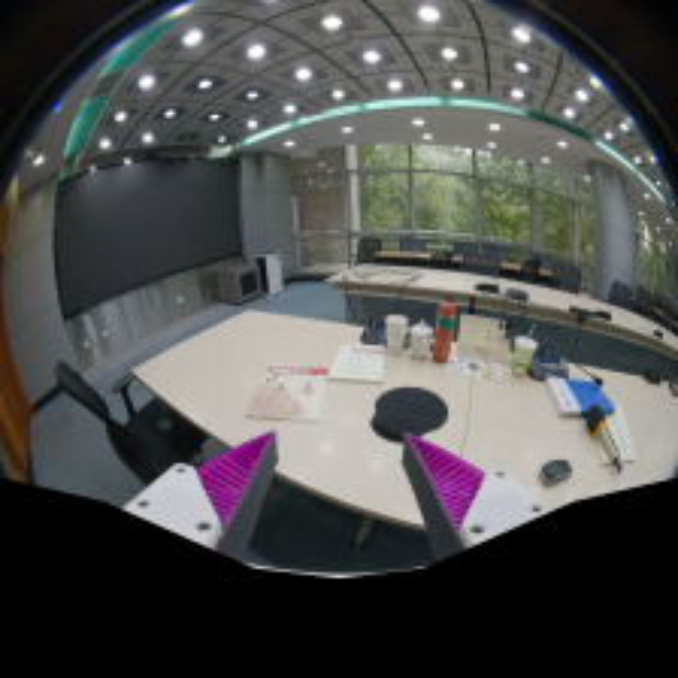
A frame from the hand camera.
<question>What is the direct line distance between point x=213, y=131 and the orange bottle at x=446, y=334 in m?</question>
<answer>Roughly 4.62 m</answer>
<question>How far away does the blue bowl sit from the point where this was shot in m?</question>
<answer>I can't spot any blue bowl.</answer>
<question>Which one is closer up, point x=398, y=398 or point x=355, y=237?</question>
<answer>Point x=398, y=398</answer>
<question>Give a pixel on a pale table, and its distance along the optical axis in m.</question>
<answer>x=243, y=358, 1.04 m</answer>
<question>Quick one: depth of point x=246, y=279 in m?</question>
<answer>Roughly 4.43 m</answer>
